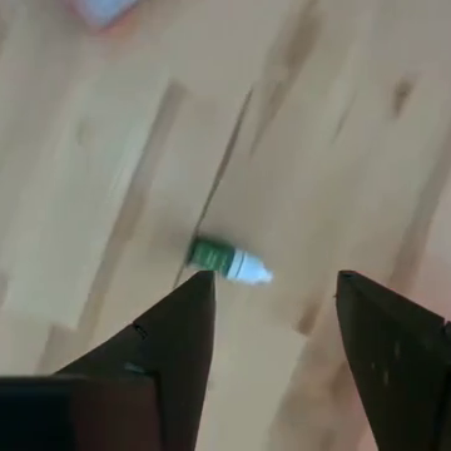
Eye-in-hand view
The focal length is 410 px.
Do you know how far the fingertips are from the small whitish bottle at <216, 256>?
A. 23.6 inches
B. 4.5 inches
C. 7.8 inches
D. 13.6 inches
B. 4.5 inches
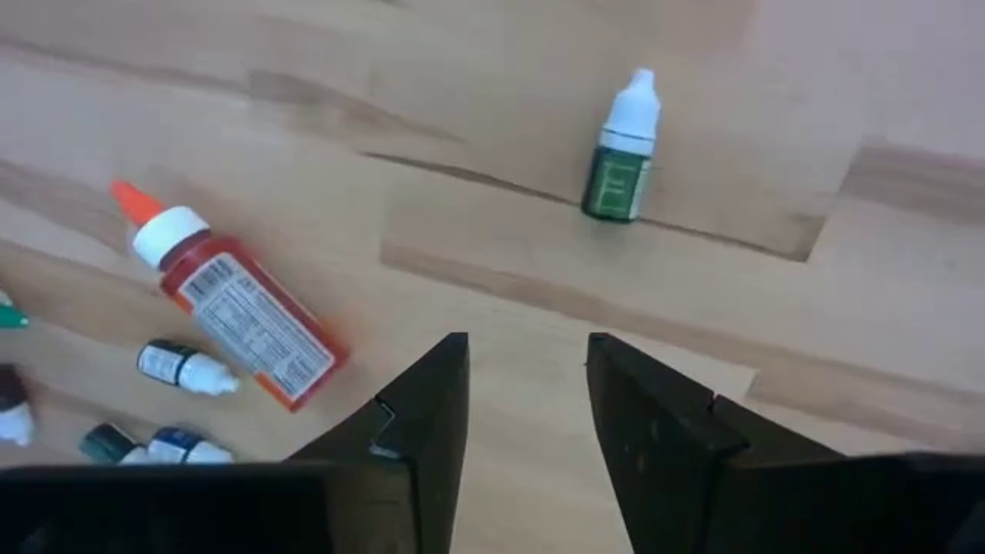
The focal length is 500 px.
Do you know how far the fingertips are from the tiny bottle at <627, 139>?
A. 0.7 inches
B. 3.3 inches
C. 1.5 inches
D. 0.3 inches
B. 3.3 inches
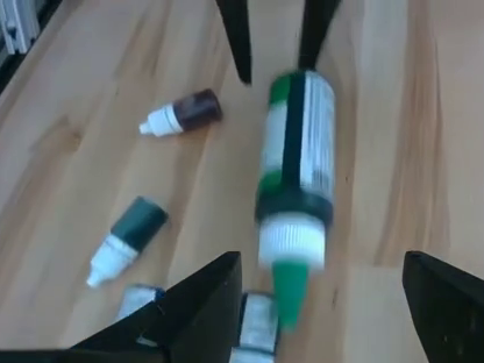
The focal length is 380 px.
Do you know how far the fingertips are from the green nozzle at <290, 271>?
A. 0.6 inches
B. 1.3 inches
B. 1.3 inches
